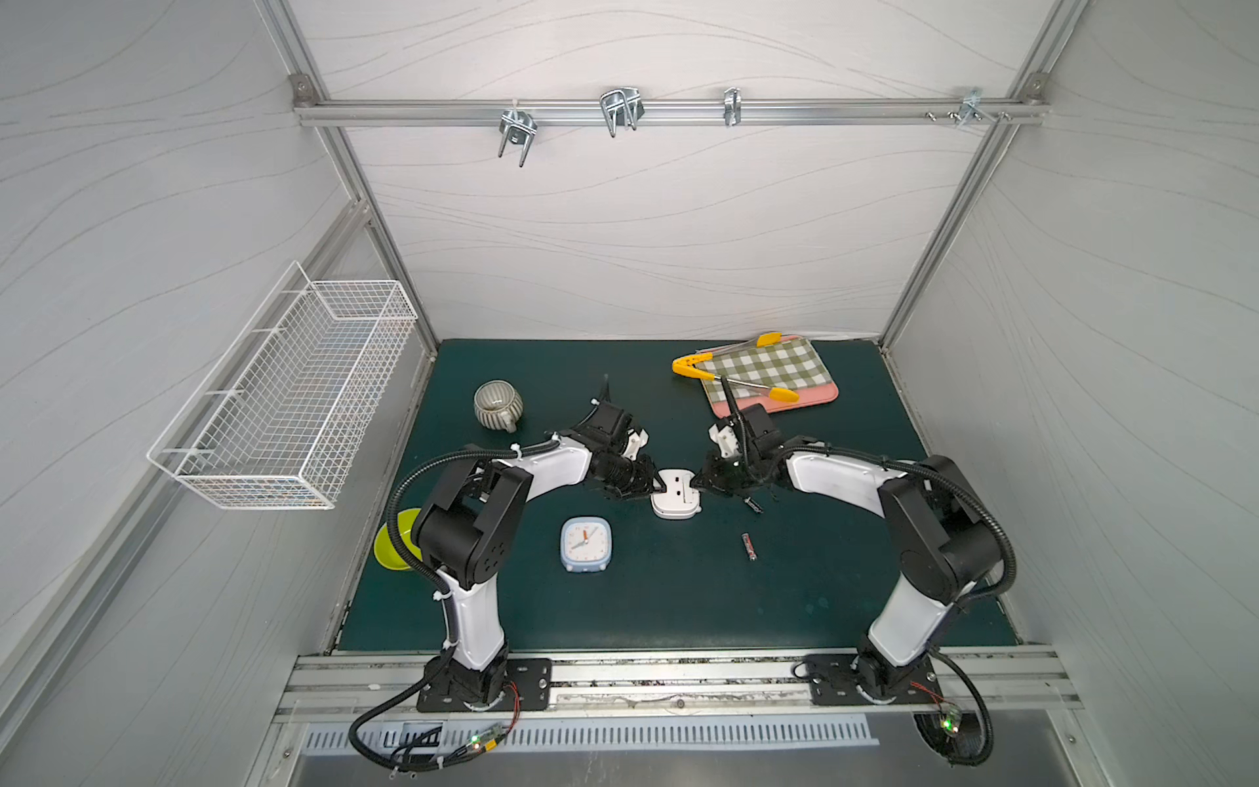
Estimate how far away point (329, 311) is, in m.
0.81
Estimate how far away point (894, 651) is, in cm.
63.1
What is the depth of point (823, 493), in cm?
65.9
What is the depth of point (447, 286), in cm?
113.4
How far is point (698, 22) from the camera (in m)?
0.75
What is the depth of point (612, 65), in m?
0.79
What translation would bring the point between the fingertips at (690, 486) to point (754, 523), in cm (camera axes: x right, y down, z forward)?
12.5, 7.4, 0.8
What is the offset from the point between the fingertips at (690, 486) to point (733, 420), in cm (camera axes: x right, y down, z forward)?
5.5, -13.8, -14.5
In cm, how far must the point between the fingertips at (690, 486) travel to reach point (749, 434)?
21.5
